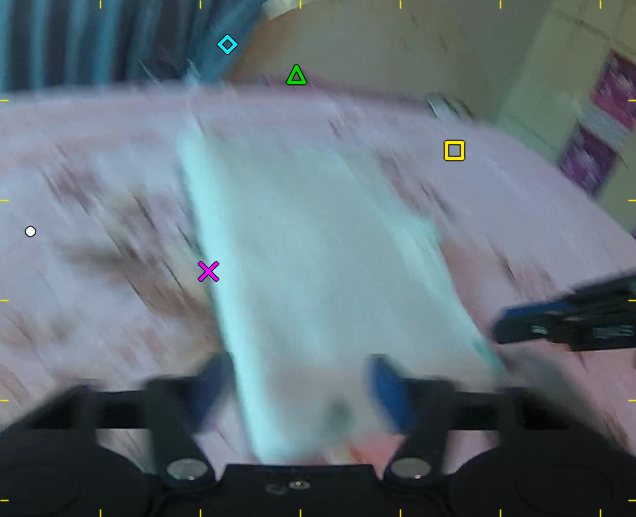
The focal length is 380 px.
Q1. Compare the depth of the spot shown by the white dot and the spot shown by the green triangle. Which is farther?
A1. The spot shown by the green triangle

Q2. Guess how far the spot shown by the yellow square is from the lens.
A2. About 0.67 m

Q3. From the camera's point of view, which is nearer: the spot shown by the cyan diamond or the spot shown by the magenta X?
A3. The spot shown by the magenta X

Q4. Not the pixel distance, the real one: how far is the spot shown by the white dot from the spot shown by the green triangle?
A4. About 1.71 m

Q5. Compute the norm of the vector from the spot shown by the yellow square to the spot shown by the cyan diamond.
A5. About 1.20 m

